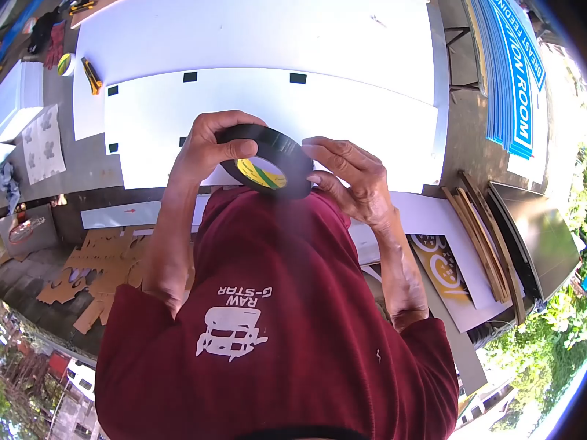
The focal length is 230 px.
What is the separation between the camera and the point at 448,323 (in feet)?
2.55

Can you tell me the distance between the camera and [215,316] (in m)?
0.20

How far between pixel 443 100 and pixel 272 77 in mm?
466

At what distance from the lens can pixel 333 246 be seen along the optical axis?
1.052 ft

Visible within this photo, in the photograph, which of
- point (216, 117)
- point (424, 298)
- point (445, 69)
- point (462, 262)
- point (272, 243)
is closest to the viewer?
point (216, 117)

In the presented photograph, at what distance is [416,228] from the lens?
1.34 m

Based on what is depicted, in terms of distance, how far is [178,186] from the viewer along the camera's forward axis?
0.27m

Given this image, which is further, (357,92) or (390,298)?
(357,92)

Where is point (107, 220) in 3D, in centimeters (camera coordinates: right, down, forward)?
(-145.0, -0.5, 132.0)

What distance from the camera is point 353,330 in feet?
0.64

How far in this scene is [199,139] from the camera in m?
0.24

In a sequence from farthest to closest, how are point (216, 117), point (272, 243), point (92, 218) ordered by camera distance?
point (92, 218), point (272, 243), point (216, 117)

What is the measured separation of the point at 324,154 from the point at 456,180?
1675 mm

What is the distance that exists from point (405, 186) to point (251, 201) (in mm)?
433

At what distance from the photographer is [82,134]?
40.2cm

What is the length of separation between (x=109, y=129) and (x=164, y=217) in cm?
40.7

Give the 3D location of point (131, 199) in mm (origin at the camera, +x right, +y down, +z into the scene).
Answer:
(-1104, -155, 1249)

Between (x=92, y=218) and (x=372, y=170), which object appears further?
(x=92, y=218)

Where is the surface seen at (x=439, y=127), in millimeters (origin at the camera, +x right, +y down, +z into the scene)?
(412, -256, 493)

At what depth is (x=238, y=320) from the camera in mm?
195

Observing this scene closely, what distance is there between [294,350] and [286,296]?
0.06 metres

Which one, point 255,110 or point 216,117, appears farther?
point 255,110

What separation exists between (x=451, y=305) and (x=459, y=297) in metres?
0.10
